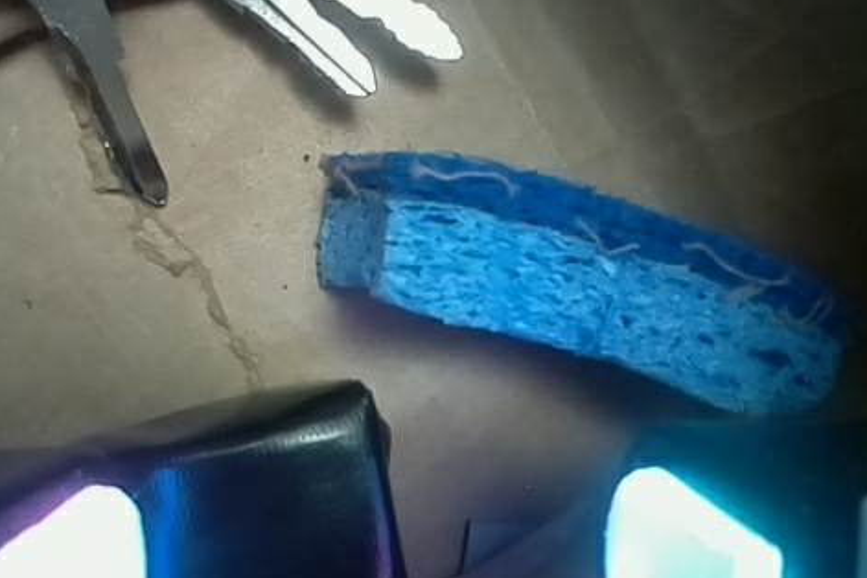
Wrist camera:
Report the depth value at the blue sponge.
Roughly 6.8 centimetres from the viewpoint.
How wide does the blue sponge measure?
Best guess: 1.8 centimetres.
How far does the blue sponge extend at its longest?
Somewhere around 7.3 centimetres.
